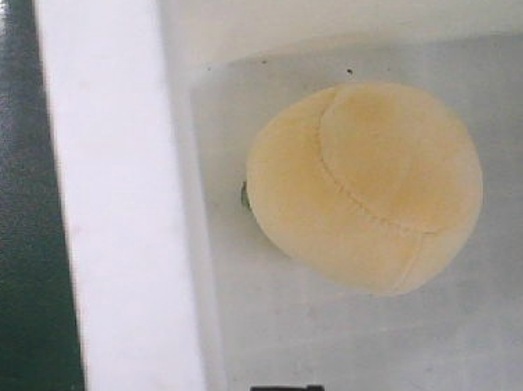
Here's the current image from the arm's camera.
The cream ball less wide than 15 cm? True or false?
True.
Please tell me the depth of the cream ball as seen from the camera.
~23.3 cm.
